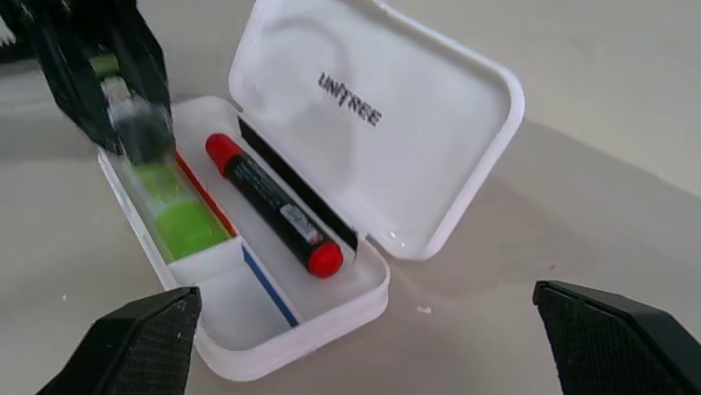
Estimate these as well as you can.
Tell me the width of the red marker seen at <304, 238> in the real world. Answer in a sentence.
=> The real-world width of the red marker seen at <304, 238> is close to 1.7 centimeters.
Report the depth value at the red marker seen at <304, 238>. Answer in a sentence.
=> From the viewpoint of this photo, the red marker seen at <304, 238> is 23.1 centimeters away.
